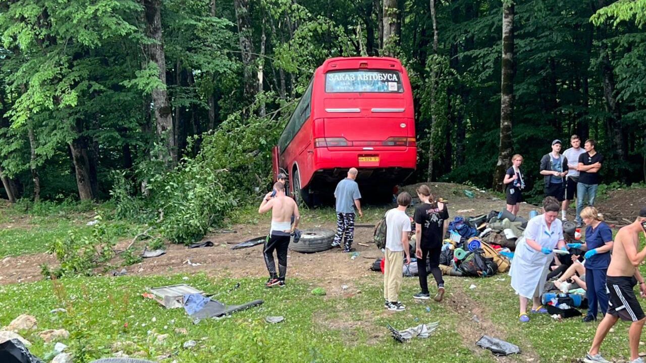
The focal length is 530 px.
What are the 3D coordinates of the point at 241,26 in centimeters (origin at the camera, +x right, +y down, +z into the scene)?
(-382, -728, 2489)

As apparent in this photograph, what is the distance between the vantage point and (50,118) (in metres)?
20.7

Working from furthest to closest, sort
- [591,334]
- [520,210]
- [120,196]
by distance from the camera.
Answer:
[120,196] > [520,210] > [591,334]

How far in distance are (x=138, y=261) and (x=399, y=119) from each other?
7140 millimetres

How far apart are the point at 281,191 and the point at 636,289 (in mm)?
5351

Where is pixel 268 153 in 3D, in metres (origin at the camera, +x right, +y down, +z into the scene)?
(-2.05, -1.07, 19.83)

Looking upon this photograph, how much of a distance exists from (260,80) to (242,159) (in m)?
7.59

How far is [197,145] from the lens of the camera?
2345 cm

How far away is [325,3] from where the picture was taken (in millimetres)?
29016

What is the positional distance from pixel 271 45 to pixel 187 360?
2747 cm

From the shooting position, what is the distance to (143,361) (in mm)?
4441

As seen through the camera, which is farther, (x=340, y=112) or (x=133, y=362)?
(x=340, y=112)

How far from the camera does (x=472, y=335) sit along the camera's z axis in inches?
242

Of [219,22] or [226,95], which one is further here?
[226,95]

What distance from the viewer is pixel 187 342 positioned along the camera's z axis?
593cm

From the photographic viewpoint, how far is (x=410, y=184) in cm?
2008

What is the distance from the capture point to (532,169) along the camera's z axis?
22781mm

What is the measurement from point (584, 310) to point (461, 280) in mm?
1972

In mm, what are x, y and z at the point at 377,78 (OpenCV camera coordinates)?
(1421, -2678, 13773)

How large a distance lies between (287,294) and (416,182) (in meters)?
17.0

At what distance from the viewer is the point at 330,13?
29.3 meters

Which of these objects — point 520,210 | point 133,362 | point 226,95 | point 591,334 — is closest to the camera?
point 133,362

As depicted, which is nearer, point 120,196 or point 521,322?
point 521,322
